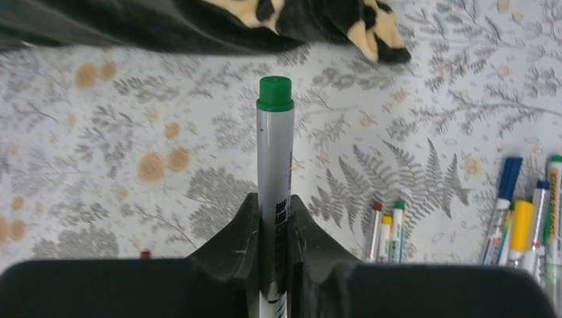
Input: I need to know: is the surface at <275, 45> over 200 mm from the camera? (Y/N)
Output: Y
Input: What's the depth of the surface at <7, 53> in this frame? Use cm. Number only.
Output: 53.1
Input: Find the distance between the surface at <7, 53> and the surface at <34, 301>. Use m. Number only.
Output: 0.674
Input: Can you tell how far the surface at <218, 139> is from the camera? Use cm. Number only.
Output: 40.1
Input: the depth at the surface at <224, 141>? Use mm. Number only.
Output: 398
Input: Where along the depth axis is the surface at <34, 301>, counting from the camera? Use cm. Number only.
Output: 3.2
